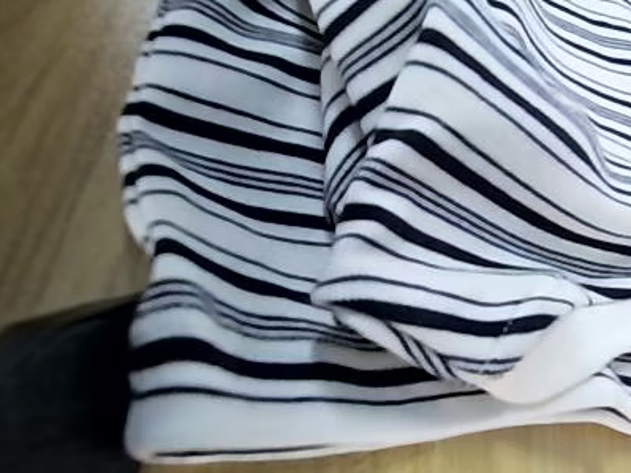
Estimate the distance from the camera to the surface at 487,399. (in m)
Answer:
I'd estimate 0.104 meters.
please estimate depth for the surface at 65,209
(in m)
Answer:
I'd estimate 0.107 meters.
Need the farther of the surface at 364,222 and the surface at 52,426 from the camera.
Answer:
It would be the surface at 364,222.
Does the gap between the lens and the surface at 68,283 exceed 0.2 meters? Answer yes or no.
Answer:
no
what is distance of the surface at 170,374 to the camera
(in m)
Answer:
Depth: 0.084 meters.
Distance of the surface at 570,241 from the lens? (in m)
Answer:
0.104 meters from the camera.
